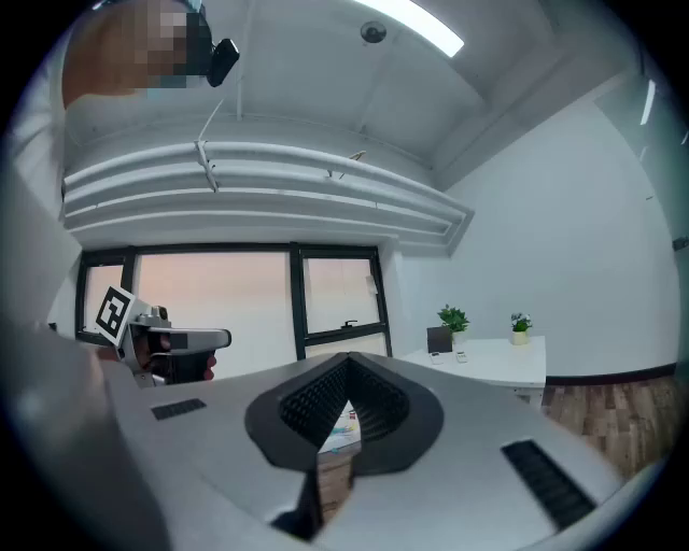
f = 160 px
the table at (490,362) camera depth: 24 inches.
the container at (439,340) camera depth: 38 inches.
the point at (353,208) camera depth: 58 inches.
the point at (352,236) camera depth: 60 inches.
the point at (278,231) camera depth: 49 inches.
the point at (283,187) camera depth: 41 inches.
